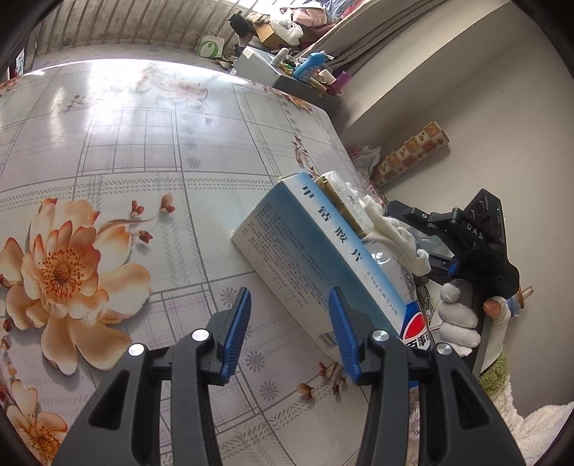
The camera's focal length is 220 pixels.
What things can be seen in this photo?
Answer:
There is a blue and white box, a table surface with a flower pattern, a dark two-jawed gripper, another black gripping device held by a gloved hand, and assorted items in the background.
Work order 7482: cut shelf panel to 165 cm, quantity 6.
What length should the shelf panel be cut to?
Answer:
165 cm
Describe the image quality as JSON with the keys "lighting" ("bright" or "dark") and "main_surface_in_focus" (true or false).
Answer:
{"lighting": "bright", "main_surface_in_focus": true}
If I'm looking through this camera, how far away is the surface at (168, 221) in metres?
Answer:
roughly 0.141 metres
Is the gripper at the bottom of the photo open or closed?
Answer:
The gripper is open, with its two jaws spread apart.
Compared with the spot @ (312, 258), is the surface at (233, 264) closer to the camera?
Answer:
no
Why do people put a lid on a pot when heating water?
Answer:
A lid traps heat and steam, so the water boils faster.
